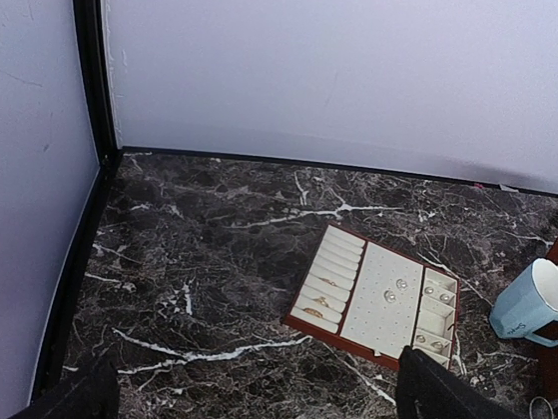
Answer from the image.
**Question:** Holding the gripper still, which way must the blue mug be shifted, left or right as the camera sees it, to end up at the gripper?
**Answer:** left

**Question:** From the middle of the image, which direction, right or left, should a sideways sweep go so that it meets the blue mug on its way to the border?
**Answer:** right

